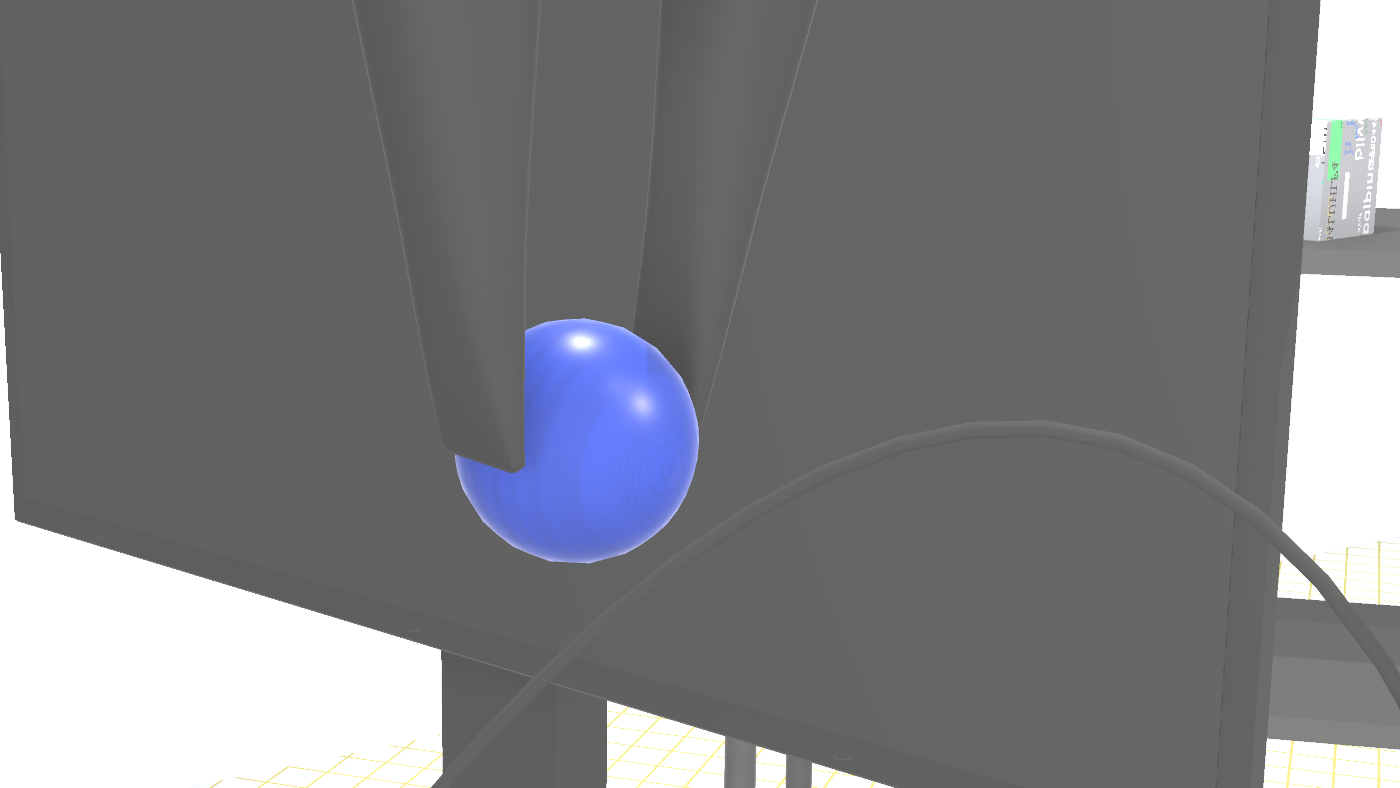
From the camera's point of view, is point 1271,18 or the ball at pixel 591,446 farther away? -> Between the ball at pixel 591,446 and point 1271,18, the one lying at greater depth is point 1271,18.
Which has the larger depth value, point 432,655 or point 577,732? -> Depth comparison of point 432,655 and point 577,732: the farther is point 432,655.
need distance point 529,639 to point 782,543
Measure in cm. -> A string stretched from point 529,639 to point 782,543 would measure 11.4 centimeters.
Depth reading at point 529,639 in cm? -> The scene depth at point 529,639 is 66.3 centimeters.
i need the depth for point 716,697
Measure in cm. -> From where the picture was taken, point 716,697 is about 61.5 centimeters away.
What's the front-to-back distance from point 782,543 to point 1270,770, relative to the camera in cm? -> The depth of point 1270,770 exceeds that of point 782,543 by 209.7 centimeters.
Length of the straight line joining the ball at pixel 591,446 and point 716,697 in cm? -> The ball at pixel 591,446 and point 716,697 sit about 31.6 centimeters from each other.
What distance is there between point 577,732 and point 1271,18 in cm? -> The distance separating point 577,732 and point 1271,18 is roughly 33.9 centimeters.
